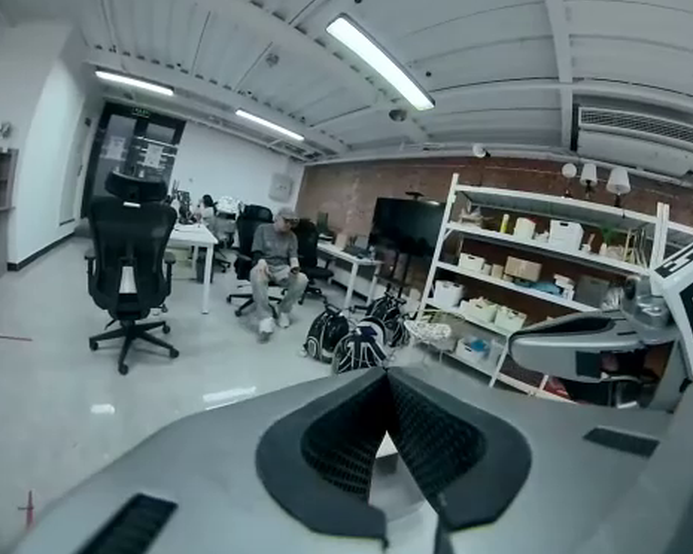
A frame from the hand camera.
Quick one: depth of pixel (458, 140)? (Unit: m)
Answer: 2.66 meters
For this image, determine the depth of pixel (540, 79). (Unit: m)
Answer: 1.05 meters
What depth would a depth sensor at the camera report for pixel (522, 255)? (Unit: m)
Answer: 1.93 meters
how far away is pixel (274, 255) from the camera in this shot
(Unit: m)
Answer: 2.22 meters
